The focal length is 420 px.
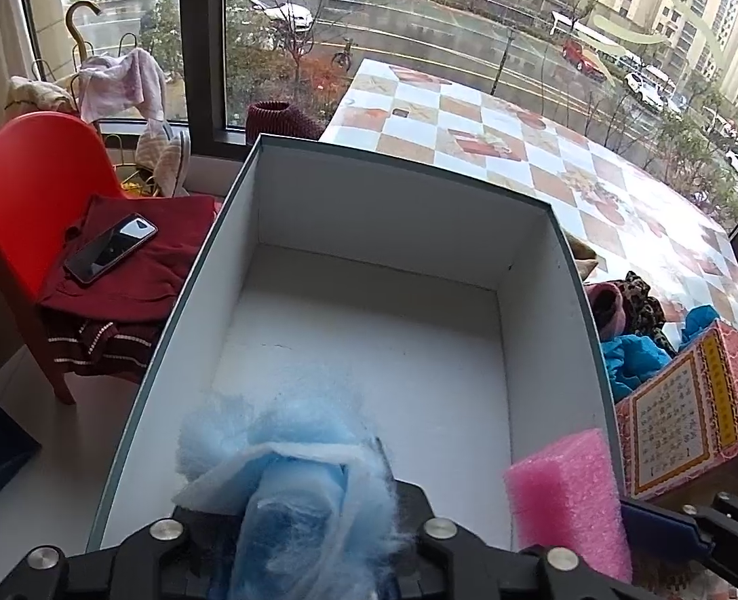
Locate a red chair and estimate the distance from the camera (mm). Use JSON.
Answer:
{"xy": [39, 207], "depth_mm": 492}

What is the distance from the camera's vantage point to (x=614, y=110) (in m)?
0.873

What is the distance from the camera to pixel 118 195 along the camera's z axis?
67.3 centimetres

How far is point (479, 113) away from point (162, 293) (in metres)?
0.543

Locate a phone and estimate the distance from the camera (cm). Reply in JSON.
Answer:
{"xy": [112, 246], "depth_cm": 58.9}

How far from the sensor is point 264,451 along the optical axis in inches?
3.13

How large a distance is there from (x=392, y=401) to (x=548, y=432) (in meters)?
0.100

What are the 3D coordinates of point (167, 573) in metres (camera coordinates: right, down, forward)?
(-0.037, 0.052, 0.060)

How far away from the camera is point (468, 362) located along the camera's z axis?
0.954ft

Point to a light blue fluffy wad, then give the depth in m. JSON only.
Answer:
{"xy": [291, 480], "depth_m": 0.074}

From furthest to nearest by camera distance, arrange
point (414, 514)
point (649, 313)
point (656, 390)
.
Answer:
point (649, 313)
point (656, 390)
point (414, 514)

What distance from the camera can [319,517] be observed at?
0.071m

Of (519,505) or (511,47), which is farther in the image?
(511,47)

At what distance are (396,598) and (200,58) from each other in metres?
1.112

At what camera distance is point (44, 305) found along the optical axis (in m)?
0.469

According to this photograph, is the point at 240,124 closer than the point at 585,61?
No

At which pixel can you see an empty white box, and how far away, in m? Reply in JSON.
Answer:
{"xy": [379, 359], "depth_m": 0.275}

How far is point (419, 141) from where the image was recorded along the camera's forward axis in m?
0.481

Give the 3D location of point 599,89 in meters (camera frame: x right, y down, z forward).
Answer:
(0.601, -0.538, 0.843)

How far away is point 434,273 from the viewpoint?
1.084 ft

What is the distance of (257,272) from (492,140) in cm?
40.1
